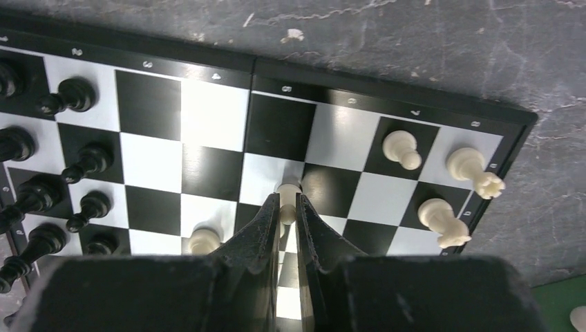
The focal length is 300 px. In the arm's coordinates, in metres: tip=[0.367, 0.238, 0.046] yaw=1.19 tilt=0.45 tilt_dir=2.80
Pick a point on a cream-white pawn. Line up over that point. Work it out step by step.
Cream-white pawn: at (288, 205)
Going straight down, the gripper lands at: (288, 186)
Error right in the image ~ 0.001 m
Error up in the image ~ 0.001 m
Image right, in the arm's axes = (cos(yaw), sin(yaw)) = (cos(1.19), sin(1.19)) = (0.372, 0.928)
Image up, in the arm's axes = (-sin(yaw), cos(yaw)) = (-0.928, 0.372)
Move = error right * image right + error up * image up = 0.001 * (0.372, 0.928) + 0.001 * (-0.928, 0.372) = (-0.001, 0.001) m
New position = tip + move = (0.367, 0.238) + (-0.001, 0.001) = (0.366, 0.239) m
Distance to move = sqrt((-0.001)**2 + 0.001**2) = 0.001 m
Lined up to begin with (within 0.02 m)? 0.001 < 0.02, so yes
